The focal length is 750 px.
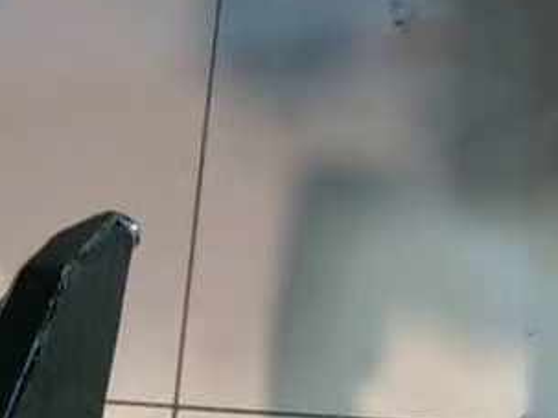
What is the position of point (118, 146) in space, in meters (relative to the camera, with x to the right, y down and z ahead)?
(-0.159, -0.064, 0.751)

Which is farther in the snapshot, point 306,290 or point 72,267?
point 306,290

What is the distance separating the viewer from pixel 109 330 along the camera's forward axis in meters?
0.10

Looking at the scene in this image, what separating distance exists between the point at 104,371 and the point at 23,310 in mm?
19

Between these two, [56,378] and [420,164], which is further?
[420,164]

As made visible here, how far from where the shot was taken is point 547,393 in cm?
75.2

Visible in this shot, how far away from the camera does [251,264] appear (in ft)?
2.43

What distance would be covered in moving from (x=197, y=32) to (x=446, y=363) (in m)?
0.42

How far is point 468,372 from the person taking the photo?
74.7 cm

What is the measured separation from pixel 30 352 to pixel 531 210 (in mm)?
785

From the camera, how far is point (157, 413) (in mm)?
700

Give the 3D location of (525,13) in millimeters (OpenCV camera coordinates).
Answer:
(287, -227, 848)

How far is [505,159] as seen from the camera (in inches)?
32.20

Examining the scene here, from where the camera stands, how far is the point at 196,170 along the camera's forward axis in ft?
2.48

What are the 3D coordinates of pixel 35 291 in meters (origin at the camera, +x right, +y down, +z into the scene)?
(-0.027, 0.009, 0.088)

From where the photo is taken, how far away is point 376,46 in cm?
81.6

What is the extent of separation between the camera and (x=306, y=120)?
0.79 meters

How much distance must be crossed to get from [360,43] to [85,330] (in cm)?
75.7

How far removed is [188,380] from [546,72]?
0.51m

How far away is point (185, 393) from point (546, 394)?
34.8 cm
